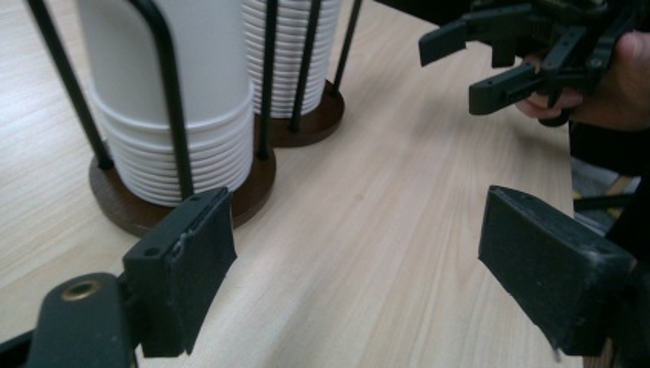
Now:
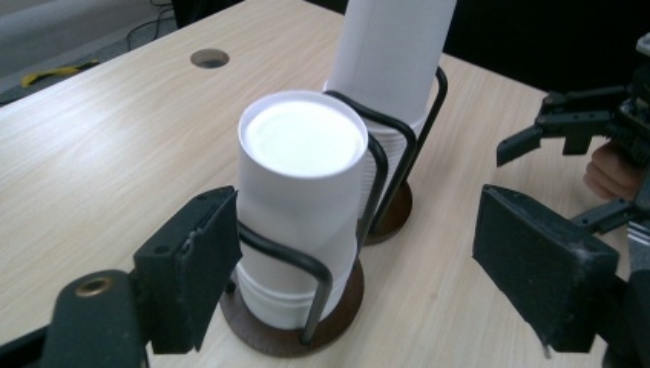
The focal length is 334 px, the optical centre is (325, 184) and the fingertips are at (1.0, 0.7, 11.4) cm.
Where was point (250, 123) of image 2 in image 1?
out of view
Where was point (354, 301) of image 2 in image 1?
[259, 192]
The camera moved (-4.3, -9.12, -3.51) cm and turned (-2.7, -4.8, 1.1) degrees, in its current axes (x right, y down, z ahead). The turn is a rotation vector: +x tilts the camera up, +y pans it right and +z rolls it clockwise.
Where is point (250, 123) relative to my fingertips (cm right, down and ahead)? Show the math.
Same point in image 1: out of view, so can't triangulate
Depth by eye: about 14.2 cm
Right of the camera = (x - centre x) * depth / focal length = (250 - 325) * 14.2 / 334 = -3.2 cm
Down from the camera = (y - centre y) * depth / focal length = (123 - 184) * 14.2 / 334 = -2.6 cm
From the fingertips = (right, down, depth) - fingertips = (-3.2, -2.6, 14.2) - (1.0, 0.7, 11.4) = (-4.2, -3.3, 2.8) cm
Between the fingers? no
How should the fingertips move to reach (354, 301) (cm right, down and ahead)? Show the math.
Same point in image 1: (259, 192)
Lens distortion: small
Without the rotation = (259, 192) rotated by (2.7, 4.8, -1.1) degrees = (288, 177)
Parallax in y = 177 - 301 = -124 px
Pixels from centre = 177 - 184 = -7 px
Depth = (focal length * move down - pixels from centre * move ahead) / parallax = (334 * (-9.12) - (-7) * (-3.51)) / (-124) = (-3046.08 - 24.57) / (-124) = -3070.65 / (-124) = 24.8 cm
Right of the camera = (x - centre x) * depth / focal length = (354 - 325) * 24.8 / 334 = 2.2 cm
Down from the camera = (y - centre y) * depth / focal length = (301 - 184) * 24.8 / 334 = 8.7 cm
From the fingertips = (right, down, depth) - fingertips = (2.2, 8.7, 24.8) - (1.0, 0.7, 11.4) = (1.2, 8.0, 13.4) cm
Between the fingers? no
